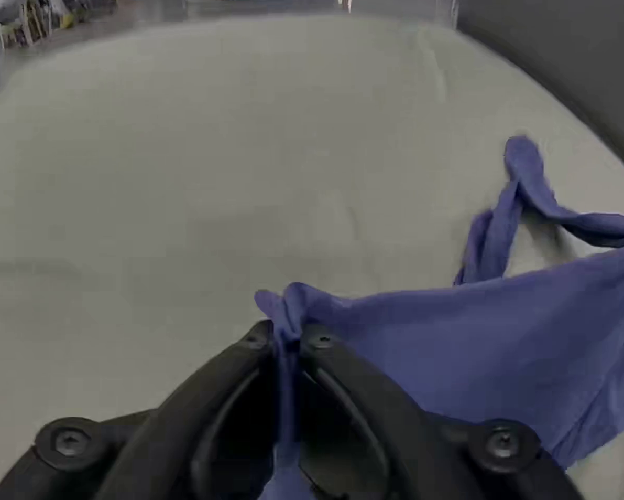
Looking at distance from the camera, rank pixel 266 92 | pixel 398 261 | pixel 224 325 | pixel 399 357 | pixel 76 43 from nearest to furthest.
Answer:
pixel 399 357 → pixel 224 325 → pixel 398 261 → pixel 266 92 → pixel 76 43

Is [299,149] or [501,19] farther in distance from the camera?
[501,19]

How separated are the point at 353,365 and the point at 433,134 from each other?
46.8 cm

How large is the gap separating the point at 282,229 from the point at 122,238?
0.636ft

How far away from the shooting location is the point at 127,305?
0.27m

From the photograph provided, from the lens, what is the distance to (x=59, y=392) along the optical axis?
0.683 feet

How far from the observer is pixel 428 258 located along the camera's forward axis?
33.5 cm

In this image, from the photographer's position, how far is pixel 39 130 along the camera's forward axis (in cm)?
40.0

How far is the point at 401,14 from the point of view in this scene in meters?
2.88

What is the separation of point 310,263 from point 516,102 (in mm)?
720

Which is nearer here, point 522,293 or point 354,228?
point 522,293

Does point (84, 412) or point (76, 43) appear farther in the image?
point (76, 43)

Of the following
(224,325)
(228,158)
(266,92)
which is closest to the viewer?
(224,325)

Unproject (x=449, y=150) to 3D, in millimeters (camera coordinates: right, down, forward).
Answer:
(234, -156, 448)

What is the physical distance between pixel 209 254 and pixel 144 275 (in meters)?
0.08

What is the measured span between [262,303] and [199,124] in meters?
0.33

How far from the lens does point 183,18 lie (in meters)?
2.26

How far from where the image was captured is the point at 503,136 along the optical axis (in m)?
0.50

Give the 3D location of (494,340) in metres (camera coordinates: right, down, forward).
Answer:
(0.145, 0.078, 0.207)

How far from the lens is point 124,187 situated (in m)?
0.35

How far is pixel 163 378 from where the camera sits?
0.24 metres

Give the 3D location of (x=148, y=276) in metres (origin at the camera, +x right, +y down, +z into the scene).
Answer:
(-0.173, 0.034, 0.290)

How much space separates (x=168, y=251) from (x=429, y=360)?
0.904 ft
